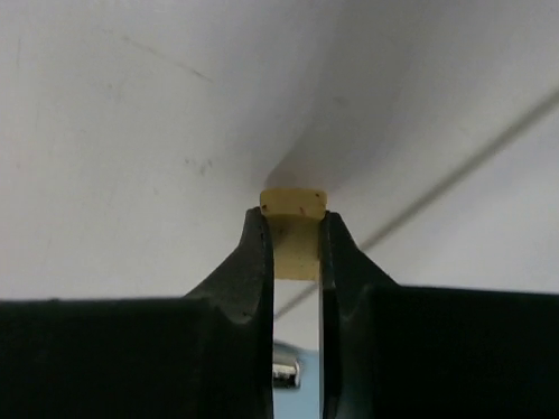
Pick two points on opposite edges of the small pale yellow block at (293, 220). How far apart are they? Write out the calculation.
Actual size ≈ 3.1 cm
Endpoints: (293, 188), (293, 279)
Size in the image = 279 - 188 = 91 px
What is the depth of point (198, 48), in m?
0.12
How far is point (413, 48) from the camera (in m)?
0.12
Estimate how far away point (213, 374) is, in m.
0.04
